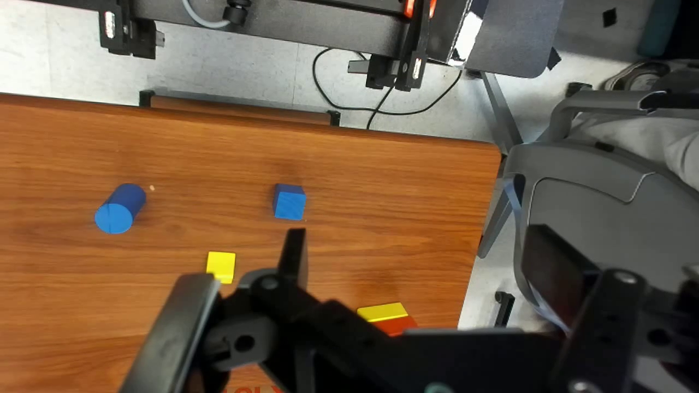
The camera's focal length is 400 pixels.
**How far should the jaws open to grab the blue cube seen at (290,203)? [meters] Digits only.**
0.033

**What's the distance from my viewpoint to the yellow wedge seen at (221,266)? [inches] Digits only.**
18.0

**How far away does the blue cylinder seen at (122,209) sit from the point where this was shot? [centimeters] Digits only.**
35.6

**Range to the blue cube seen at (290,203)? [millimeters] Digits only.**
425

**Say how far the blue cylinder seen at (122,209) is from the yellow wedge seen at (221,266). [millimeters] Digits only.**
134

